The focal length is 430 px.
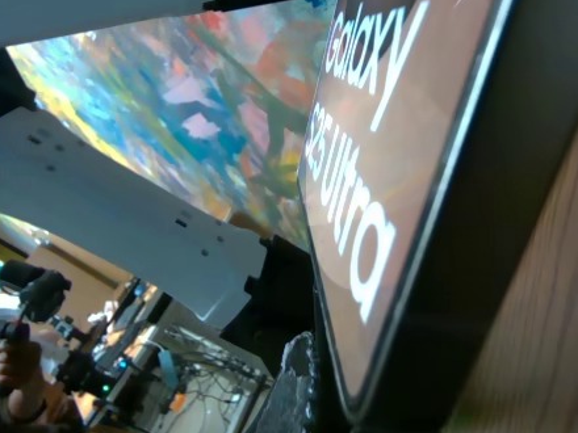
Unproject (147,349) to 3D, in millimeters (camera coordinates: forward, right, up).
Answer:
(1396, -444, -423)

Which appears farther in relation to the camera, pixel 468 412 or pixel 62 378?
pixel 62 378

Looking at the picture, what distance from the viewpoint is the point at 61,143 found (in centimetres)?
29.0

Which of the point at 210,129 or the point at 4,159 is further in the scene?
the point at 210,129

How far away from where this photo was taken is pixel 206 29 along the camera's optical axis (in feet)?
3.17

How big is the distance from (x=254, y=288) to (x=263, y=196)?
1.17 m

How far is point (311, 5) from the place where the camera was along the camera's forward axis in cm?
78.7

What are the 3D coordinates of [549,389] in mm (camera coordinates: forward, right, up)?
(261, 167, -111)

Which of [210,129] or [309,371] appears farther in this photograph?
[210,129]

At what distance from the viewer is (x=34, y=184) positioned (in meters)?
0.27

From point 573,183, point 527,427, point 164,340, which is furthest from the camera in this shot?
point 164,340

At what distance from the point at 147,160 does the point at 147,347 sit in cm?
68.7

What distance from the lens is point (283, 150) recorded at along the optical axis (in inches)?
47.66

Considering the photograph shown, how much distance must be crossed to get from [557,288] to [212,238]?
0.838 feet

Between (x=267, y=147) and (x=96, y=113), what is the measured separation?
2.323 feet

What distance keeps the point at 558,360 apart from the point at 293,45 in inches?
30.96

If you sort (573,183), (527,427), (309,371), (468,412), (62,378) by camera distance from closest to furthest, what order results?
(309,371)
(527,427)
(468,412)
(573,183)
(62,378)

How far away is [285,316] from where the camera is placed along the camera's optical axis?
320 mm

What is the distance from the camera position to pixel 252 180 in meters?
1.43

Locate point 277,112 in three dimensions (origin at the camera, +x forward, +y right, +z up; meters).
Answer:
(1.085, -0.026, 0.266)

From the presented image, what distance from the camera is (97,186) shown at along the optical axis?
287 mm

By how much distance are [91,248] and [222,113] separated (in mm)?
967

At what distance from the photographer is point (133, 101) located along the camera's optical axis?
1.36 meters
